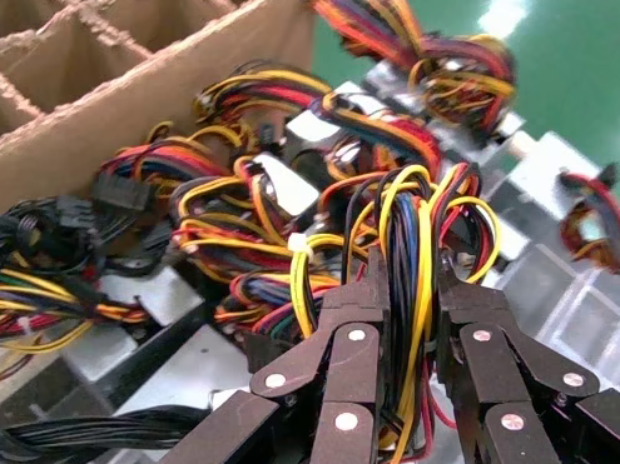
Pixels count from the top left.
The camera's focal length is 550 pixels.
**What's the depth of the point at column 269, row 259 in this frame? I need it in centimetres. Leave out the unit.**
33

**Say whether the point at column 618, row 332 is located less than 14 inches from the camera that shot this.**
No

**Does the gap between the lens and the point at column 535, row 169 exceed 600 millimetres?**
No

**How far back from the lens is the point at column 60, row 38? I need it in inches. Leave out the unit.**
18

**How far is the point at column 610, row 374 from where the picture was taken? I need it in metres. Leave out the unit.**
0.55

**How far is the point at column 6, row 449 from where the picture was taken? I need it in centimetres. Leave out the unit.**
28

